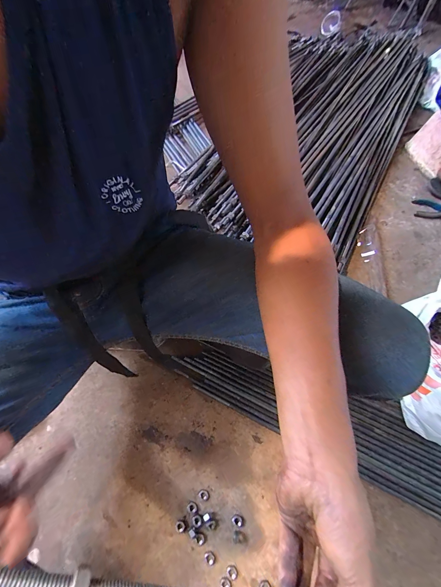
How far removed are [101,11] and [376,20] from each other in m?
2.199

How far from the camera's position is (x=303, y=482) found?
204 mm

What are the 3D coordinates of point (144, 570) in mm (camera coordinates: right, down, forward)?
(-149, 544, 502)

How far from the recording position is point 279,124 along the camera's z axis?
9.17 inches

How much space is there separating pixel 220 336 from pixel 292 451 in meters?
0.177

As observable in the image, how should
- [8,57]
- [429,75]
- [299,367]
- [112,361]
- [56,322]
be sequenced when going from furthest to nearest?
1. [429,75]
2. [112,361]
3. [56,322]
4. [299,367]
5. [8,57]

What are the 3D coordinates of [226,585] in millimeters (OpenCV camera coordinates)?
(12, 566, 495)

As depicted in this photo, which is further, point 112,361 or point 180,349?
point 180,349

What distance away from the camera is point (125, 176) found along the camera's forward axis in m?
0.234

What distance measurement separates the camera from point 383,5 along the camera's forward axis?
1545mm

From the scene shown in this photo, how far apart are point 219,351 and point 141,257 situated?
368mm

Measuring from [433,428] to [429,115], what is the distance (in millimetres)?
1249

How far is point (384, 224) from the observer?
86.4cm

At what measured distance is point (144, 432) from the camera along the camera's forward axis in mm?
594

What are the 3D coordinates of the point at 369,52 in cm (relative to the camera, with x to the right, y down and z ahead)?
(67.8, -109.7, 116.1)

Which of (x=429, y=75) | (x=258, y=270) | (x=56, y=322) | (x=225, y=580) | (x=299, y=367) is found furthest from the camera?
(x=429, y=75)

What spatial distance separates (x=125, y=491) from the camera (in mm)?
554

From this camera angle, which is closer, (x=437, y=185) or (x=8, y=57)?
(x=8, y=57)

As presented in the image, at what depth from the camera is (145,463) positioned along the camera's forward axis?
57.3cm

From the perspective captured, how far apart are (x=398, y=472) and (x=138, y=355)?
2.168ft

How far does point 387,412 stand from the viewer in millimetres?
625

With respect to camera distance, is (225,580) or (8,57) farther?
(225,580)

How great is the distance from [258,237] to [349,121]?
3.098 feet
